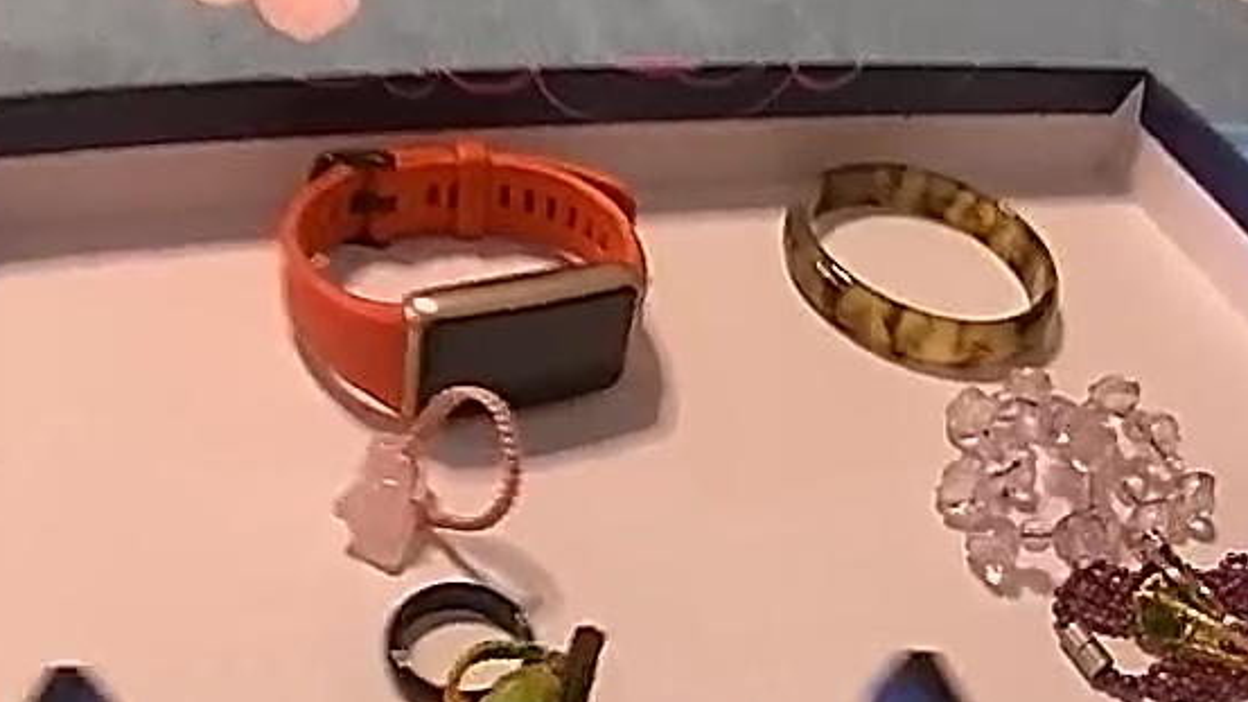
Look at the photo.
### Tell me if the orange watch would slide into a 110 mm opening without touching the sides. Write 1 for yes and 0 for no.
1

